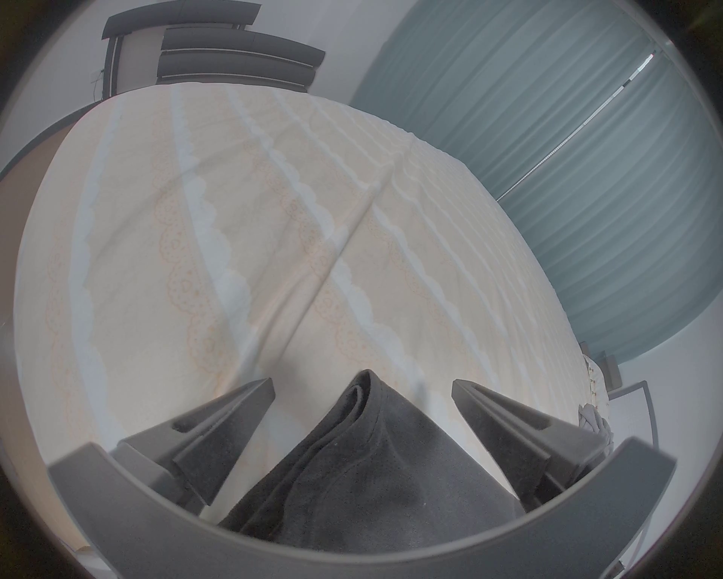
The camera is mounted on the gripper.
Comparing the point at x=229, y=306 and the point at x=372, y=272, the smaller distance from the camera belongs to the point at x=229, y=306.
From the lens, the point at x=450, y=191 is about 37 centimeters away.
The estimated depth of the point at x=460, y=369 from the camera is 14 centimeters.
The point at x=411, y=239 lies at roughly 18 centimeters from the camera.
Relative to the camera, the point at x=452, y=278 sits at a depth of 19 centimeters.
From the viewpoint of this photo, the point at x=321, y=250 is 12 centimeters away.
